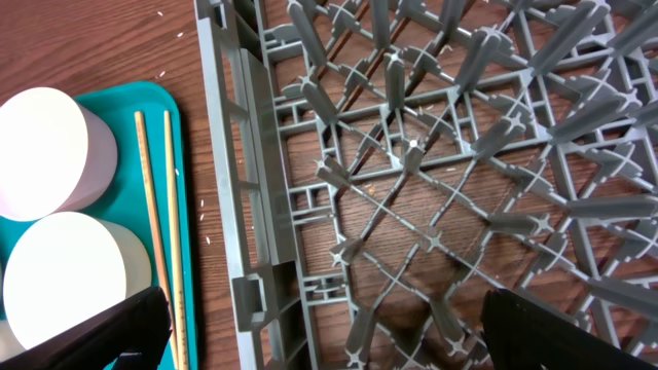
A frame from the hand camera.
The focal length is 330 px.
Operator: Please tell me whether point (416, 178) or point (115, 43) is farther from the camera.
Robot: Point (115, 43)
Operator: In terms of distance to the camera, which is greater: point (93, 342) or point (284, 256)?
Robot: Point (284, 256)
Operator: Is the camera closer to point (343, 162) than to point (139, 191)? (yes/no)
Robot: Yes
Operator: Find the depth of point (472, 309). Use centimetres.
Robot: 24.5 centimeters
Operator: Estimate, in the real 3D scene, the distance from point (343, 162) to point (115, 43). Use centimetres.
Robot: 27.9 centimeters
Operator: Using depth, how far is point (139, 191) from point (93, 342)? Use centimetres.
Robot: 28.9 centimeters
